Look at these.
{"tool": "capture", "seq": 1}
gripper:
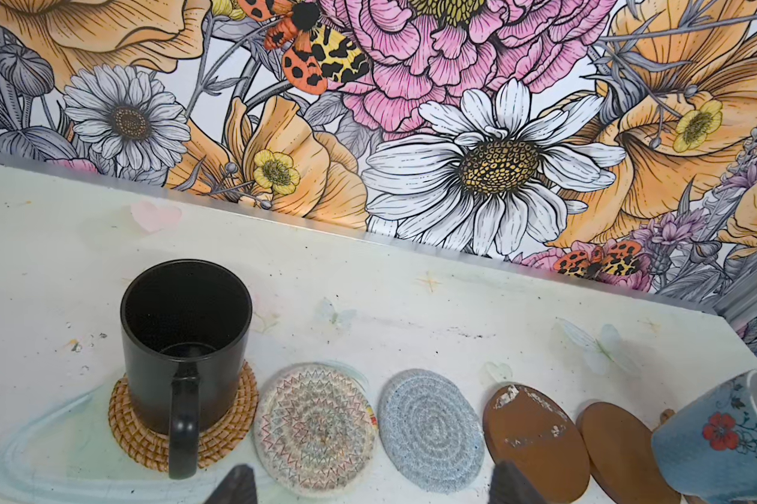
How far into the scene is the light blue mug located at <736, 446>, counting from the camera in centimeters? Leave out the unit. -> 29.9
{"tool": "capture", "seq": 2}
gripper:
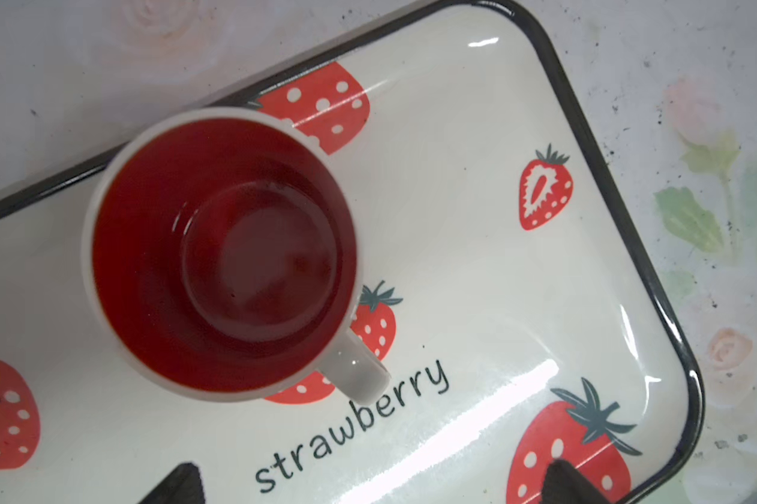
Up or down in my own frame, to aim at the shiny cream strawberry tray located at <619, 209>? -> up
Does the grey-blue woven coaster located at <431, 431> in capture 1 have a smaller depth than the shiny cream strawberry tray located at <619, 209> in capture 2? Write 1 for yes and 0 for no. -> 0
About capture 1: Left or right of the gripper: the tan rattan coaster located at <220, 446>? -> left
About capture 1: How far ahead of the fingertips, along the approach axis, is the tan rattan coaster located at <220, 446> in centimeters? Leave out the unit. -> 15.5
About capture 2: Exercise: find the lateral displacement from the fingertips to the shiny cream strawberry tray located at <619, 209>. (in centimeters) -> 13.5 right
